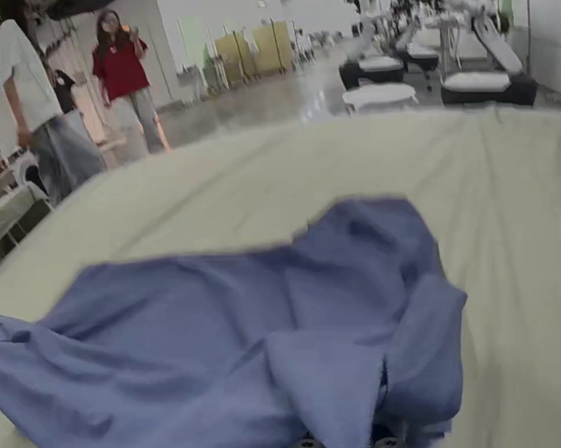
> Find the distance between the surface at x=551, y=351 and the surface at x=436, y=414. Measure in inches. A rough figure will do. Leave out the unit.
6
> Find the depth of the surface at x=95, y=334. Measure in inches. A rough figure will do. Leave out the unit.
15
> If you stretched a string from the surface at x=368, y=28 straight to the surface at x=418, y=239, how long would it be? Measure in inches. A rough figure will do. Leave out the unit.
146
